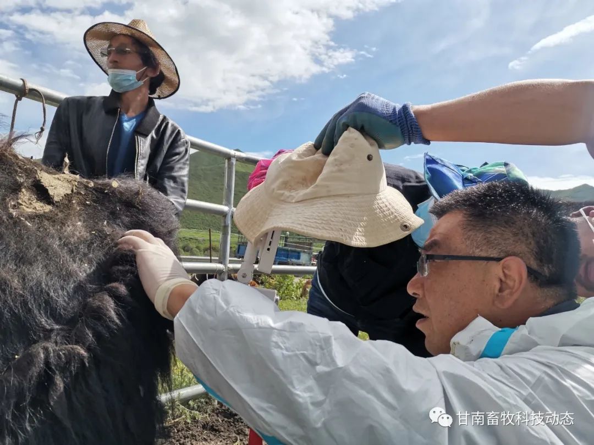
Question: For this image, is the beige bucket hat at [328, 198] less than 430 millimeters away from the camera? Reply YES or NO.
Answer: NO

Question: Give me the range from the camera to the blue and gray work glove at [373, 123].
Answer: Around 90.8 centimeters

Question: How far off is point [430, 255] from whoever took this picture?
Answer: Around 90.4 centimeters

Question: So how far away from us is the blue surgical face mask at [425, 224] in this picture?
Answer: Around 106.7 centimeters

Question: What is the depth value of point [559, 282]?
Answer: Around 85.0 centimeters

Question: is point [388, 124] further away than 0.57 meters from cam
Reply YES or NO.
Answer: YES

